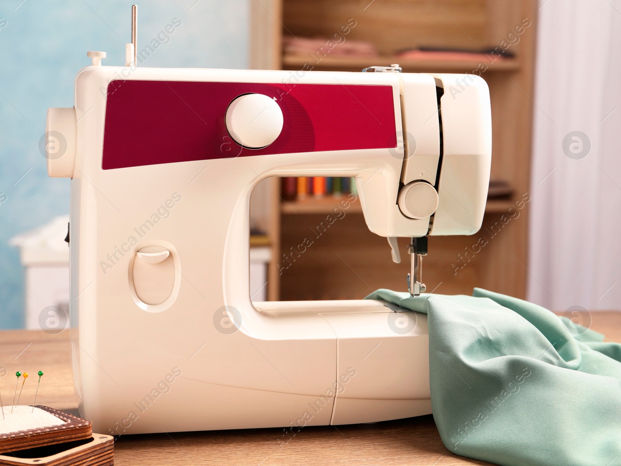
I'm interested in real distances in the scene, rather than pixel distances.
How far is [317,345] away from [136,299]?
263 mm

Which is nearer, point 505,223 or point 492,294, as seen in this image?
point 492,294

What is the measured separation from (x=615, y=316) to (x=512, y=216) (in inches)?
46.4

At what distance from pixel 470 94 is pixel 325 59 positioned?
1.57 m

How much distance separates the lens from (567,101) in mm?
2593

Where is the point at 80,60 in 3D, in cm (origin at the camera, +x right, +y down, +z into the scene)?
(-103, -77, 272)

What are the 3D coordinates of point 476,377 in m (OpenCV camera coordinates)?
(0.22, 0.20, 0.82)

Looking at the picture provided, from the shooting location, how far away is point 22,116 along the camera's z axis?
2.70m

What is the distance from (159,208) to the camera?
85 cm

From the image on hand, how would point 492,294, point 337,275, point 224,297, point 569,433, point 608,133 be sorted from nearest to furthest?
point 569,433
point 224,297
point 492,294
point 608,133
point 337,275

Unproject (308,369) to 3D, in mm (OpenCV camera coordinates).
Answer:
(-3, 197, 871)

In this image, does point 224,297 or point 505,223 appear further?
point 505,223

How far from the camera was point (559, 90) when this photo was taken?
2615mm

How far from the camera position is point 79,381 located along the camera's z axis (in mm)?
849

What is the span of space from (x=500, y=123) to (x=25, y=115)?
212 cm

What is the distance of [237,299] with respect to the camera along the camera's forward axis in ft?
2.90

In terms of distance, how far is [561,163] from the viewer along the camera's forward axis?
2623 millimetres

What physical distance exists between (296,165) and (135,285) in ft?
0.94

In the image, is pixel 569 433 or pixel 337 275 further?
pixel 337 275

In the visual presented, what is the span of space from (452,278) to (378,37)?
1205 millimetres

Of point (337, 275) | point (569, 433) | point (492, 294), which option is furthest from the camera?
point (337, 275)

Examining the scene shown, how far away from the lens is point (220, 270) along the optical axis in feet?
2.84

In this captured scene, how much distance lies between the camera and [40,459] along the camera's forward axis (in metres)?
0.61
